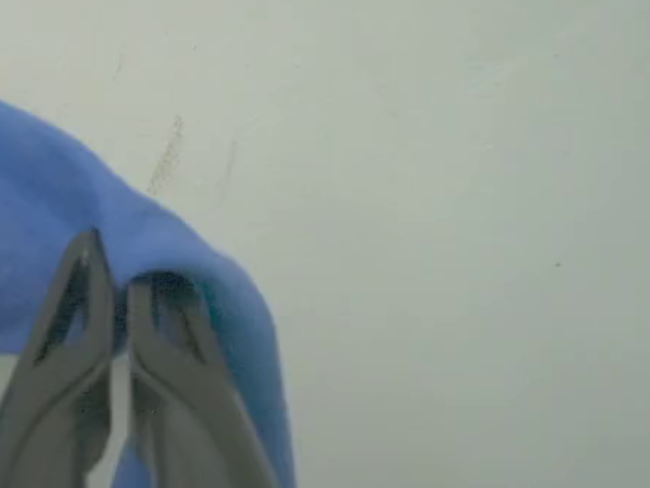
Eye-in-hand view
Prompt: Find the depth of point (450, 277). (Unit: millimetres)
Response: 221 millimetres.

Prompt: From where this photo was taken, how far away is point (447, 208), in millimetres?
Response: 212 millimetres.

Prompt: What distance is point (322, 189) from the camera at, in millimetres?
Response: 213 millimetres.

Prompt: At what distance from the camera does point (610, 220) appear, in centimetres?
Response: 20.8 centimetres.

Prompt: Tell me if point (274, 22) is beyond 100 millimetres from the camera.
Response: Yes.

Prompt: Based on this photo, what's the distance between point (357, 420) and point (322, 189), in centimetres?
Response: 8.0 centimetres.

